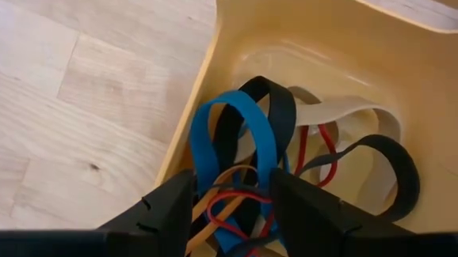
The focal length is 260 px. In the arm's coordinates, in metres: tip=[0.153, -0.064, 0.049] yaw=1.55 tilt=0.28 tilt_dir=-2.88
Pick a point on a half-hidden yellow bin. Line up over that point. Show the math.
Half-hidden yellow bin: at (339, 43)
Going straight down, the gripper lands at: (229, 161)
Gap right in the image ~ 0.059 m
Gap up in the image ~ 0.065 m
Image right, in the arm's axes = (cos(yaw), sin(yaw)) = (cos(1.55), sin(1.55)) = (0.021, 1.000)
Image up, in the arm's axes = (-sin(yaw), cos(yaw)) = (-1.000, 0.021)
Move = gap right * image right + gap up * image up = 0.059 * (0.021, 1.000) + 0.065 * (-1.000, 0.021) = (-0.064, 0.060) m
Goal = tip + move = (0.153, -0.064) + (-0.064, 0.060) = (0.089, -0.004) m
Distance to move = sqrt((-0.064)**2 + 0.060**2) = 0.088 m
Lined up already (within 0.02 m)? 0.088 >= 0.02, so no
